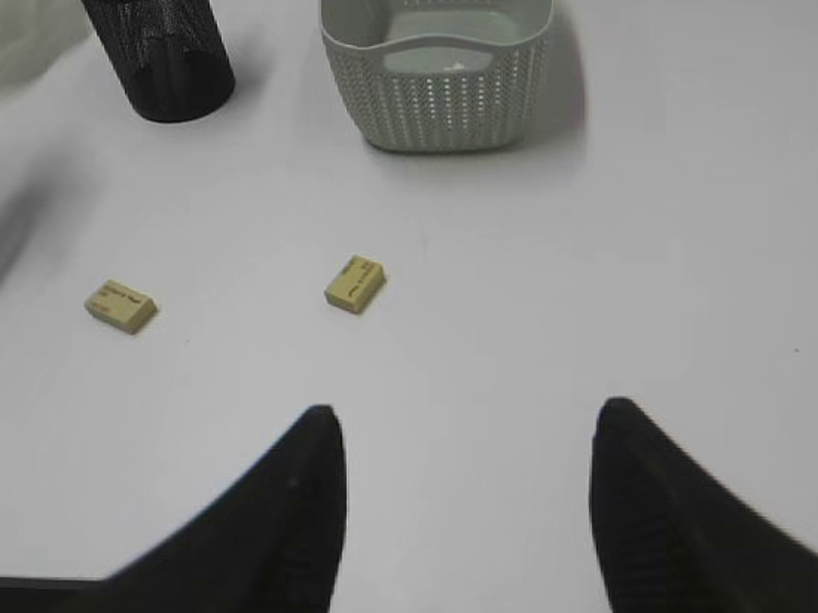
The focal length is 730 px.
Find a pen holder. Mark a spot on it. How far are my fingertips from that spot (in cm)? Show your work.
Where the fingertips would meet: pixel (472, 459), depth ≈ 12.1 cm
Pen holder: pixel (156, 43), depth ≈ 48.1 cm
Forward = object depth - fingertip depth = 48.1 - 12.1 = 36.0 cm
Right of the fingertips ≈ -20.9 cm
Down from the fingertips ≈ -19.7 cm
Straight-line distance = √(forward² + right² + down²) = √(36.0² + (-20.9)² + (-19.7)²) = 46.1 cm
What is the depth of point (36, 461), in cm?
36.0
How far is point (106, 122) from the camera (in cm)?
52.3
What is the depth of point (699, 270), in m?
0.42
